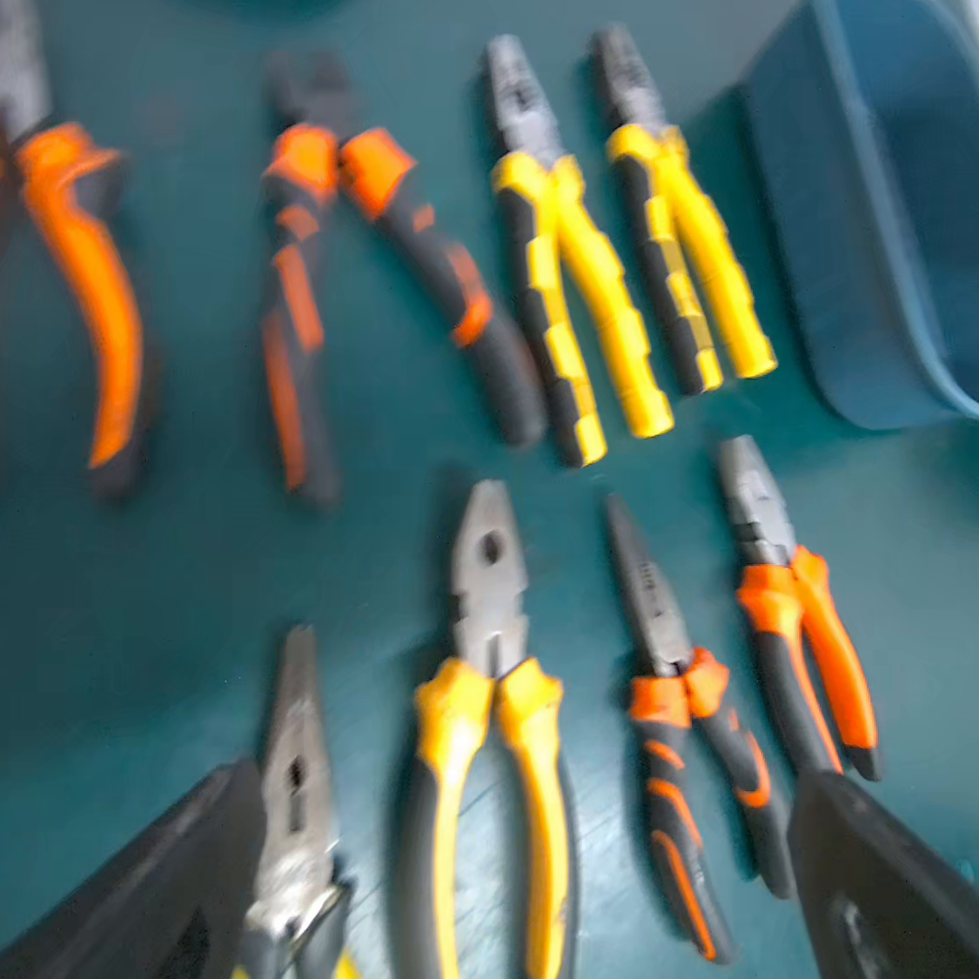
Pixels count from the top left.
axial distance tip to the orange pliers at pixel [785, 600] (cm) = 14.1
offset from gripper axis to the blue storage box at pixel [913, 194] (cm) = 25.6 to the right; 6.7 up
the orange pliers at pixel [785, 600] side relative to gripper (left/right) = right
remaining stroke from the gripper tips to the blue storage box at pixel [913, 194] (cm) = 36.2
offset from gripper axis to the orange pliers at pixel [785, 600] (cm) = 11.1 to the right; 7.3 down
